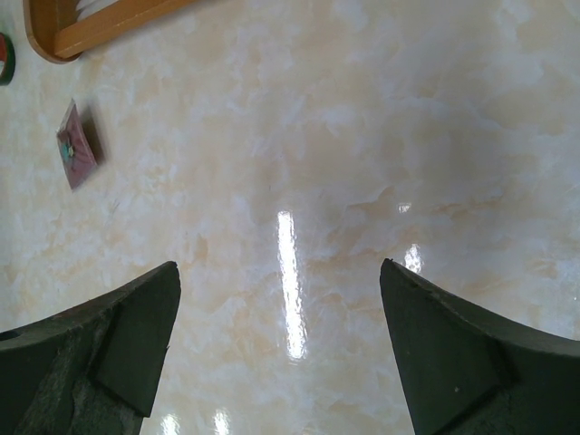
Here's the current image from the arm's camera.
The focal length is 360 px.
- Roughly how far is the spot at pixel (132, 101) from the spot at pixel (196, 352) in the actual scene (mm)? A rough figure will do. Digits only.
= 215
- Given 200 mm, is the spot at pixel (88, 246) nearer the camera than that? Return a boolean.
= False
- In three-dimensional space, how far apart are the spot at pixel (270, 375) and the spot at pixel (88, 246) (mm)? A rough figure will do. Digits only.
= 231
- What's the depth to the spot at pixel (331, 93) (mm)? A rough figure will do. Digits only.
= 205
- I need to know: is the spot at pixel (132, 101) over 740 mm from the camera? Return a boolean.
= False
